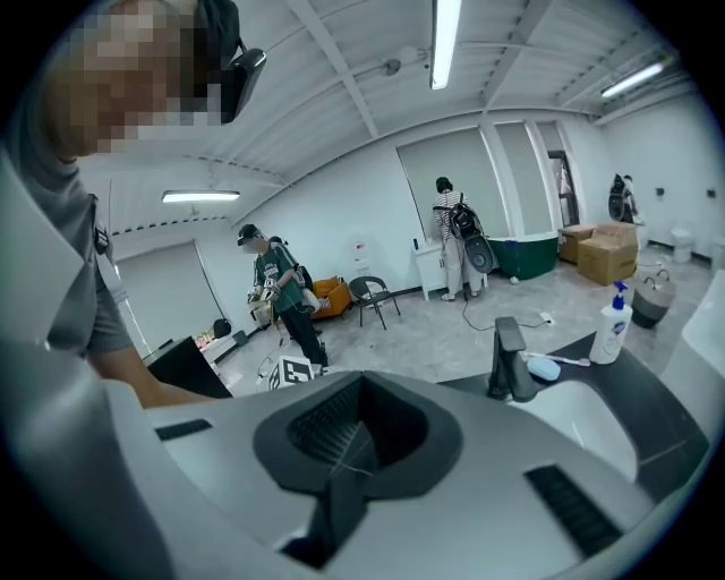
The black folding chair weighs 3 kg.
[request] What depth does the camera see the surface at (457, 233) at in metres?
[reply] about 1.9 meters
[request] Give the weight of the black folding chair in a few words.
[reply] 3 kg
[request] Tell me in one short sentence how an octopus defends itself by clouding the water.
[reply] An octopus squirts dark ink to hide itself from predators.
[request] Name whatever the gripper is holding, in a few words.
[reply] Nothing
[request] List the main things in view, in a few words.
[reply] People, faucet, sink, pump bottle, toothbrush, chairs, cardboard boxes
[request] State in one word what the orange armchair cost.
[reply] Unknown
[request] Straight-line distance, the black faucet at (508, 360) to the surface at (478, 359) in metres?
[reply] about 1.3 meters
